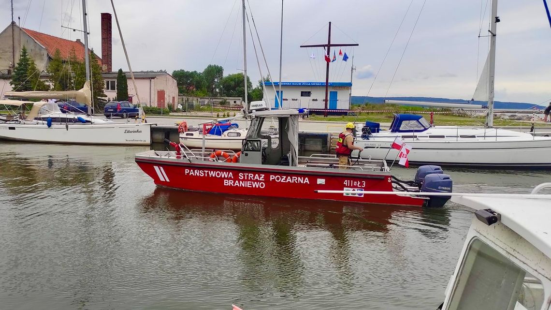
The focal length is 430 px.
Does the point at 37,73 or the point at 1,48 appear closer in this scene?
the point at 37,73

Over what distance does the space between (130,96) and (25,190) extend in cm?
3329

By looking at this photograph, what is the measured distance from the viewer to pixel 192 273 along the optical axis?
664cm

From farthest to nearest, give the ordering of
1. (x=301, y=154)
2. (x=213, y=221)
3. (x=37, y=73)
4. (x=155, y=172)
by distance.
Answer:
(x=37, y=73) > (x=301, y=154) > (x=155, y=172) > (x=213, y=221)

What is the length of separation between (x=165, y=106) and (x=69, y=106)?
1374cm

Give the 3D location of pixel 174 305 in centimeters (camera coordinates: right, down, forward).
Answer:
(-134, 201, 566)

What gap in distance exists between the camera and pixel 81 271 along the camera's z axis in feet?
22.0

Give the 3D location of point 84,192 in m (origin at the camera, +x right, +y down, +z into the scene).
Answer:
(-5.32, 1.05, 11.83)

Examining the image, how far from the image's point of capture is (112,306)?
18.6 feet

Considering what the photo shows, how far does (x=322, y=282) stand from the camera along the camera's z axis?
21.2 ft

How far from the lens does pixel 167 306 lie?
564cm

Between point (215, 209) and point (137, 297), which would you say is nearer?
point (137, 297)

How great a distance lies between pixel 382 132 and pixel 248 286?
14699 mm

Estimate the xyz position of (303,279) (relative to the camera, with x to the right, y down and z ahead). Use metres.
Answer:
(0.43, 1.92, 6.56)

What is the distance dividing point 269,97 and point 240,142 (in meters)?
21.8

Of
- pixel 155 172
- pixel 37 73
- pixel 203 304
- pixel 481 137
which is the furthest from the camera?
pixel 37 73

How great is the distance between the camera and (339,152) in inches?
437

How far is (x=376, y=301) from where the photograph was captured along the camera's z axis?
5.95 meters

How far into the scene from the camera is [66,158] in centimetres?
1811

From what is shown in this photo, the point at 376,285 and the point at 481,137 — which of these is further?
the point at 481,137

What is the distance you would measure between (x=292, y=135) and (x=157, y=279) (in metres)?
5.71

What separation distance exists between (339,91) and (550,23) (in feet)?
115

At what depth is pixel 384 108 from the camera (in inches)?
1672
